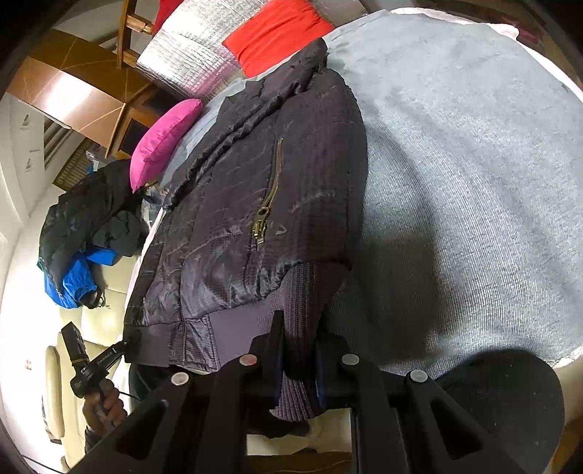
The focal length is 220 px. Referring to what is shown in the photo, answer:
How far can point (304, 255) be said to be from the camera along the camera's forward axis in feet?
0.35

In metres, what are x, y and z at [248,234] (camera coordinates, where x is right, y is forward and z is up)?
(-0.037, 0.171, 0.018)

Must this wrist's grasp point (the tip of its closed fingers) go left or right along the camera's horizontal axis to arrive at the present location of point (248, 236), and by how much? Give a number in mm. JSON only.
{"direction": "left", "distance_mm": 39}

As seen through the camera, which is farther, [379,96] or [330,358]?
[379,96]

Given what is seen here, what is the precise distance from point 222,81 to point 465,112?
3.941ft

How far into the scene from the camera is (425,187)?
12.9 centimetres

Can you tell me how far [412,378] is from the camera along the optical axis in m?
0.07

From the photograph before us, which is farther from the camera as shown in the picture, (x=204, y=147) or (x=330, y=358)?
(x=204, y=147)

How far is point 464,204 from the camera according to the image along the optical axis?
10.9 centimetres

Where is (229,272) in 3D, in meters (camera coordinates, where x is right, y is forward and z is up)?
(-0.053, 0.170, -0.012)

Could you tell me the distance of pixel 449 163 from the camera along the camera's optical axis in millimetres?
120

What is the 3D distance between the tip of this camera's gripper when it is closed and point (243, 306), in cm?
6.4

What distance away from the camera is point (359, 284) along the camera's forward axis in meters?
0.14

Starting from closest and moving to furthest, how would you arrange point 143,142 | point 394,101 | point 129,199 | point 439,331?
point 439,331
point 394,101
point 143,142
point 129,199

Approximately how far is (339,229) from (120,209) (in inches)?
36.97

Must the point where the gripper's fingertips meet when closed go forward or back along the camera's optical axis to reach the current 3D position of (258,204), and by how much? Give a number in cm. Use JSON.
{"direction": "forward", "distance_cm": 5.3}

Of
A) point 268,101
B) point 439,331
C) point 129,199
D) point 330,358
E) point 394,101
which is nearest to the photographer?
point 330,358

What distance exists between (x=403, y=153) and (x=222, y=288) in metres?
0.18

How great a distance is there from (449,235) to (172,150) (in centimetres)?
88.3

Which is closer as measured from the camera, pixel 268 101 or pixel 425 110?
pixel 425 110

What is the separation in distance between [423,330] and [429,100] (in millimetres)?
193

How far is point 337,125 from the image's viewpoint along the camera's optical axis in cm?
14.0

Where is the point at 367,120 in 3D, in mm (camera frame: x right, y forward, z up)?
(67, 180, 132)

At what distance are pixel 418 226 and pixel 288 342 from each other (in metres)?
0.10

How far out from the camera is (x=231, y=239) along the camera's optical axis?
0.18 m

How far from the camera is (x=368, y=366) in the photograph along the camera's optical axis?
7.4 centimetres

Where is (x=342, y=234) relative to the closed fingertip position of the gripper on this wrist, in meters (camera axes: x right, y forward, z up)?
(0.022, -0.018, 0.048)
